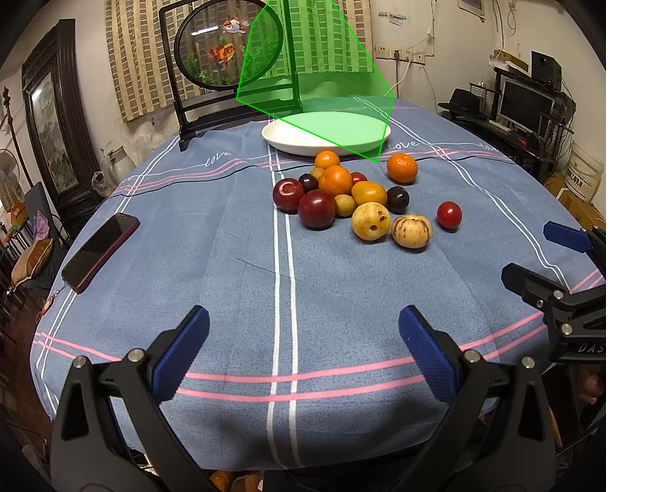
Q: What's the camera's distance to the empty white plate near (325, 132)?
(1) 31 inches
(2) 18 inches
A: (2)
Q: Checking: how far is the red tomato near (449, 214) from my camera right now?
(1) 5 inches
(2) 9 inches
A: (2)
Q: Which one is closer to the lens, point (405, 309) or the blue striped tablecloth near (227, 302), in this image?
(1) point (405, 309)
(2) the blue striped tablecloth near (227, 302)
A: (1)
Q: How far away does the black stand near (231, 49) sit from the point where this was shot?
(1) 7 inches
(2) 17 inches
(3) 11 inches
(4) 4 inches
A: (2)
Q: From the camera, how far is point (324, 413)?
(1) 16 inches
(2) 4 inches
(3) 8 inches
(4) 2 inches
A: (2)
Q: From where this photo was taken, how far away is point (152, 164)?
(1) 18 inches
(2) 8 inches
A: (1)
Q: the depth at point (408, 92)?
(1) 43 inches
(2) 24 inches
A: (1)
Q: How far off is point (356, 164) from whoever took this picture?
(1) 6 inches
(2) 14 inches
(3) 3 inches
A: (2)
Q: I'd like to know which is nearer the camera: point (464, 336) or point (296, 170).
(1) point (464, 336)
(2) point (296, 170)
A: (1)
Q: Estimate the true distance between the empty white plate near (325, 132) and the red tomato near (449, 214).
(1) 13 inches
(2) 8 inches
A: (1)
